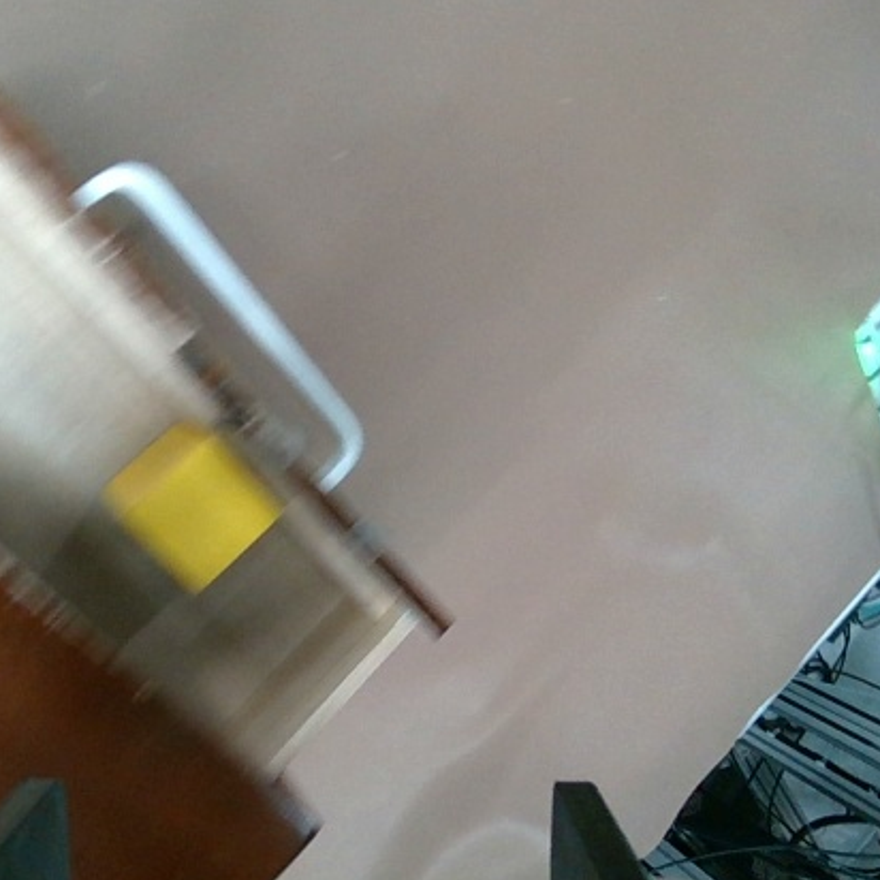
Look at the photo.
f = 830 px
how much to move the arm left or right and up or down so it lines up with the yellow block Shift it 2.5 inches to the left and 1.9 inches up.
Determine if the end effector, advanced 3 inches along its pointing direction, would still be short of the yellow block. Yes
